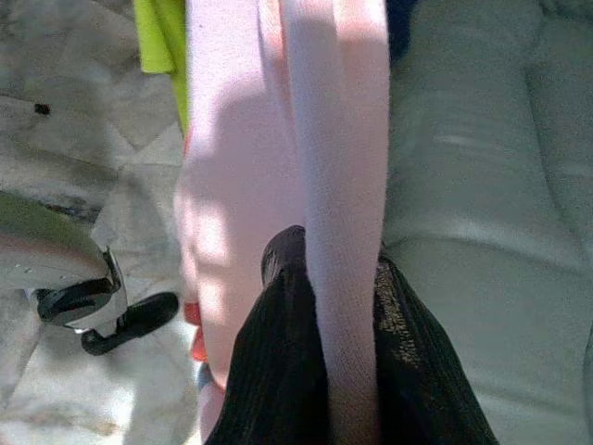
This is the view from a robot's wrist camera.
Prompt: does point (34, 408) sit closer to the lens than point (101, 92) does
Yes or no?
Response: yes

Prompt: Is it the case that the pink strip at pixel (337, 139) lies farther from the camera than point (29, 168)? Yes or no?
Response: no

Prompt: Tell me if point (136, 400) is nearer to the camera than 0.52 m. Yes or no?
Response: no

